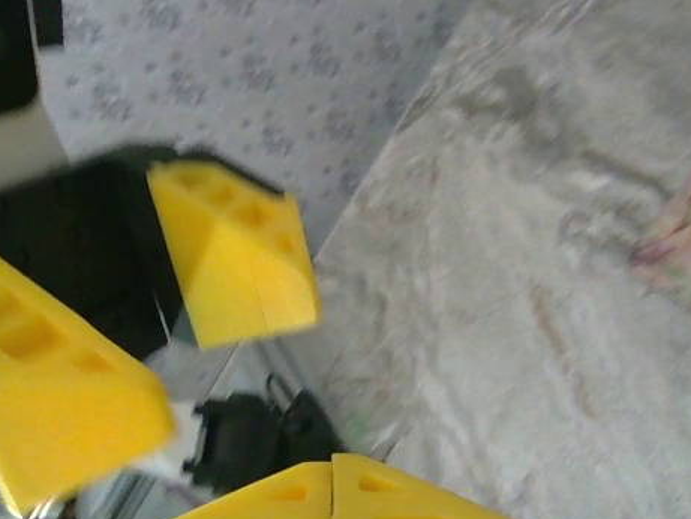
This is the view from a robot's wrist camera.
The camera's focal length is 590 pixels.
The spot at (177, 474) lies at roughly 46.3 cm from the camera.
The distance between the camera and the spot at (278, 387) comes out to 70.3 cm.
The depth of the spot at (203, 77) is 68.3 cm.
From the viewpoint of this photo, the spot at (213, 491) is 46.2 cm away.
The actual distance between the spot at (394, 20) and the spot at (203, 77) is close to 25.6 cm.
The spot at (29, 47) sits 14.5 cm from the camera.
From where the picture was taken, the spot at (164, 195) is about 16.2 cm away.
